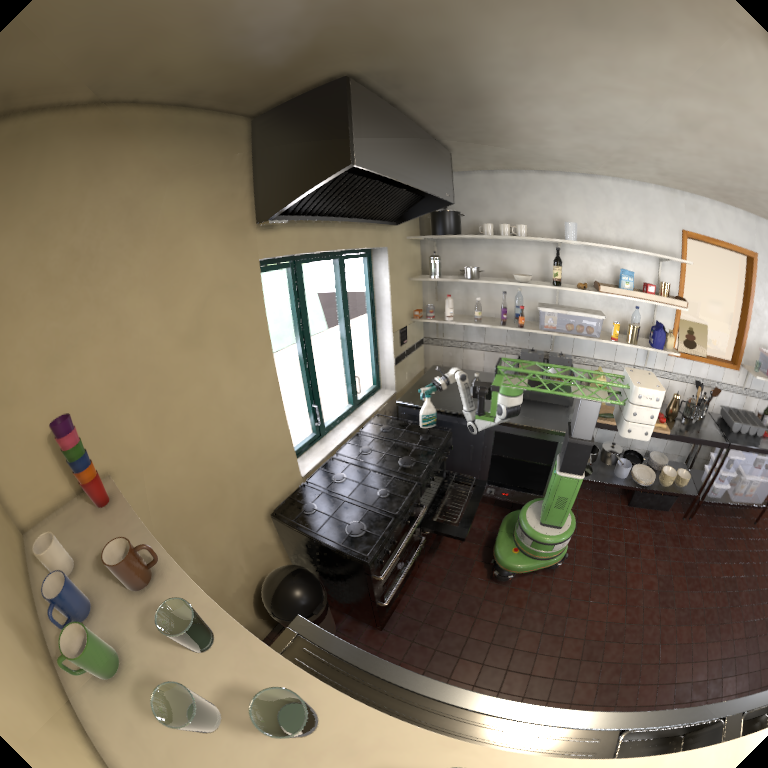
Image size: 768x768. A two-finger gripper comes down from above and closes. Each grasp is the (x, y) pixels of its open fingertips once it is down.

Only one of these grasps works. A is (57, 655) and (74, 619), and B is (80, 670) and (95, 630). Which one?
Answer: B

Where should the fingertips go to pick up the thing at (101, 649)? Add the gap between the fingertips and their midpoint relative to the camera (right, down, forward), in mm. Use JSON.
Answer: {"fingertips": [[75, 667], [93, 629]], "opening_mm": 90, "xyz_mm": [-496, 438, 203]}

